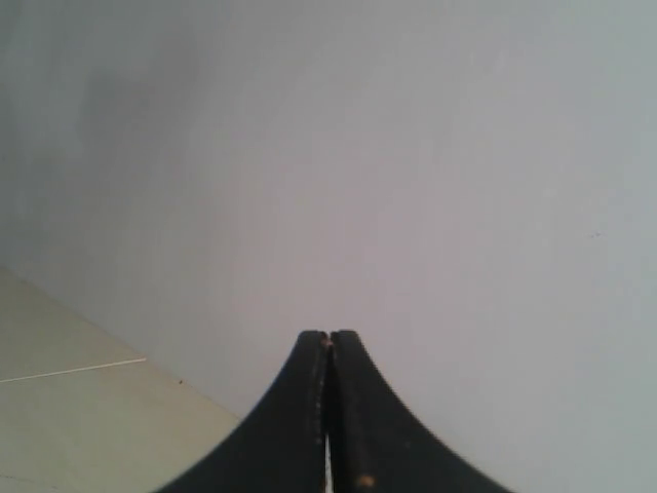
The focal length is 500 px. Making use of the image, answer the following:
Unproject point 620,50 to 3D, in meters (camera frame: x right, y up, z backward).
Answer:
(0.374, 0.225, -0.651)

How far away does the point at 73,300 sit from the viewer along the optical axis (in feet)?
4.304

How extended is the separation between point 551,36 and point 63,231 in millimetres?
1202

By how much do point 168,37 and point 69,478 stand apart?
82.3 cm

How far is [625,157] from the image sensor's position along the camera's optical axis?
65.1 centimetres

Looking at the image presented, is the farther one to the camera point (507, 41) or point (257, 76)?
point (257, 76)

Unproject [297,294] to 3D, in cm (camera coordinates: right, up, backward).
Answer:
(-5.5, -12.4, -93.8)

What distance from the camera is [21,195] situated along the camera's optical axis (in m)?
1.412

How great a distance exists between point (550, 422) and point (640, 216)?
0.304m

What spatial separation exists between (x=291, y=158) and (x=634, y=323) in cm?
58.7

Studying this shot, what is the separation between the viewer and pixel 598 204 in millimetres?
669

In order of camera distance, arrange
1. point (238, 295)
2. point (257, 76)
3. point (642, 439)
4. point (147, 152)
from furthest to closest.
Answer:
point (147, 152), point (238, 295), point (257, 76), point (642, 439)

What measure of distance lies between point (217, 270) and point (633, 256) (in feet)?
2.399

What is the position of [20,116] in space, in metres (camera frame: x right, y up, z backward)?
(-0.839, 0.303, -1.397)

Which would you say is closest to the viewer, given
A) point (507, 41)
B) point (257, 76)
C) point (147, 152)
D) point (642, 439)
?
point (642, 439)

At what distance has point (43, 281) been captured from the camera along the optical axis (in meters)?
1.375

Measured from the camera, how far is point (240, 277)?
1.008 m

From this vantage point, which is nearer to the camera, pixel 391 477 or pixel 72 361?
pixel 391 477

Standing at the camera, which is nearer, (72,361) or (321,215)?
(321,215)

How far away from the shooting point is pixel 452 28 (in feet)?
2.500

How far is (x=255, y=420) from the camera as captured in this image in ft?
0.257

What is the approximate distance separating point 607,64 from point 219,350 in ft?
2.770

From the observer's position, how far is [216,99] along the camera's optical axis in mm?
1003
